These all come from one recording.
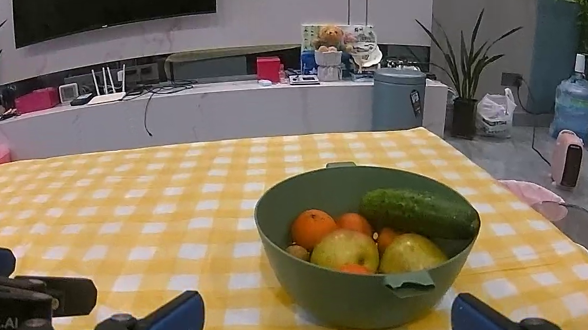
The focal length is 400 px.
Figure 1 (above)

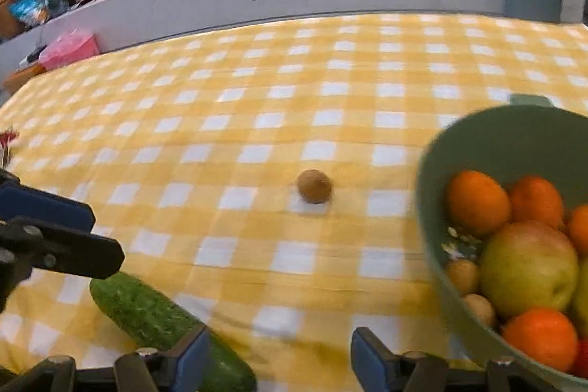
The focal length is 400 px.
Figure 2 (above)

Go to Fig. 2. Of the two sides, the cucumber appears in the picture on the left.
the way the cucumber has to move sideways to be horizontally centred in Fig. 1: left.
